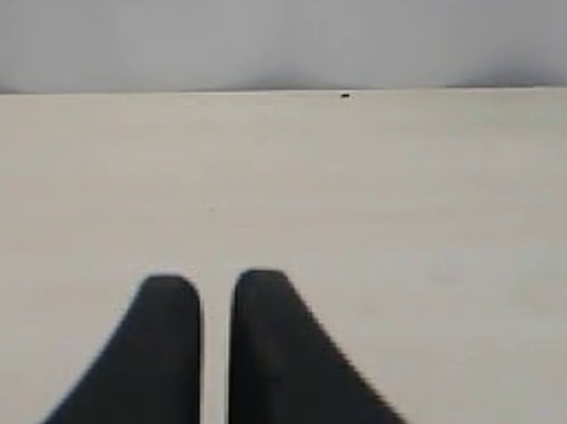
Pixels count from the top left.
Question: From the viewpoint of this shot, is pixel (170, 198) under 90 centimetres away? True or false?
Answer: true

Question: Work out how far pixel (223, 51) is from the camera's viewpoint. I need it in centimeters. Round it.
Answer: 75 centimetres

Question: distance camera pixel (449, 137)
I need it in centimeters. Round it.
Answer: 71 centimetres

